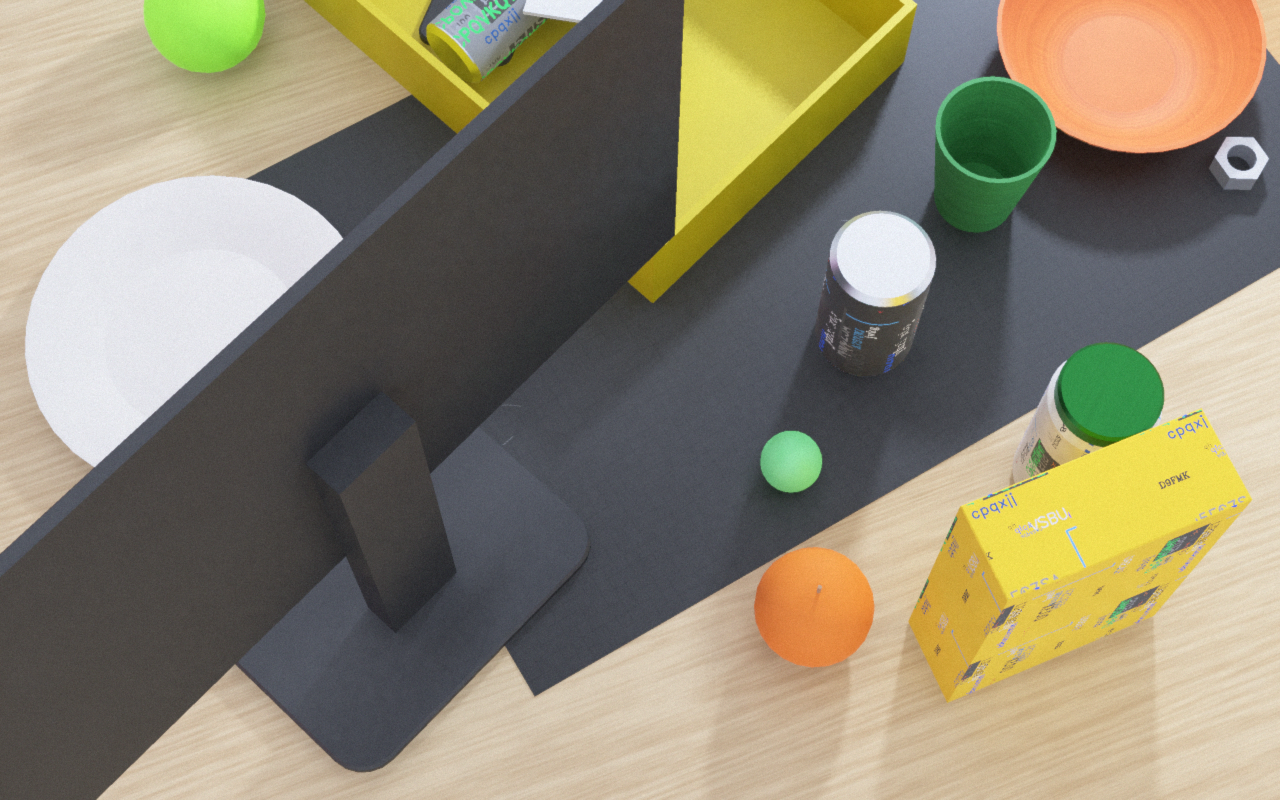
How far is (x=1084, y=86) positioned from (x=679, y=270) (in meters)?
0.323

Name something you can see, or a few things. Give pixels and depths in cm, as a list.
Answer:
- nut [1242,151]: 145.6 cm
- can [874,292]: 129.1 cm

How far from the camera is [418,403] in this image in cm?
115.7

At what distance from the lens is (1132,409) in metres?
1.233

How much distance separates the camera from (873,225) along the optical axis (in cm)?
130.8

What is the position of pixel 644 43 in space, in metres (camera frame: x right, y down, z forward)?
(0.002, -0.180, 1.059)

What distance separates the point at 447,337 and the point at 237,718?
1.111ft

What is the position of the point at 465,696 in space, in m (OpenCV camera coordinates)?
(-0.110, 0.187, 1.322)

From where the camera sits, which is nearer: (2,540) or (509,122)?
(509,122)

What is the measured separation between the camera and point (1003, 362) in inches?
55.36

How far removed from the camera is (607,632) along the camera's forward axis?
133.7 cm

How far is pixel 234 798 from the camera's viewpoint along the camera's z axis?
4.260 feet

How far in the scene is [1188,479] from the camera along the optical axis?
44.52 inches

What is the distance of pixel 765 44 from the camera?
1.492 metres

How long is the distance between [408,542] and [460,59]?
0.384 m

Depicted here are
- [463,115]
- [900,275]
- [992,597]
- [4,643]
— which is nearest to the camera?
[4,643]

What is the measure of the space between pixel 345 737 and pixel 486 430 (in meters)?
0.223

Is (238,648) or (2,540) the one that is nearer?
(238,648)
